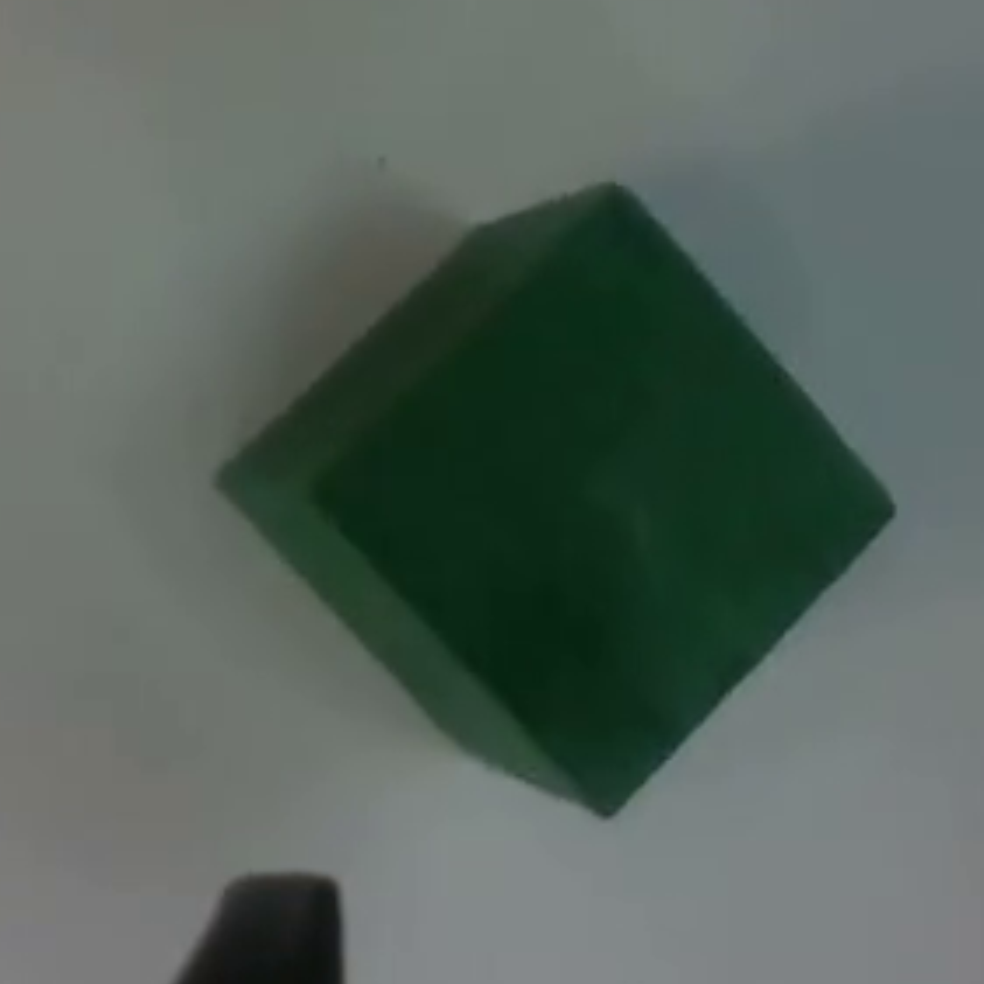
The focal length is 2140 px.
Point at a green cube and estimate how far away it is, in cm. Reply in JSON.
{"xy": [558, 488], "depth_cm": 22.3}
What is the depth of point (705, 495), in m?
0.228
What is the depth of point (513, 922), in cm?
27.1
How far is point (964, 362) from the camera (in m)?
0.293
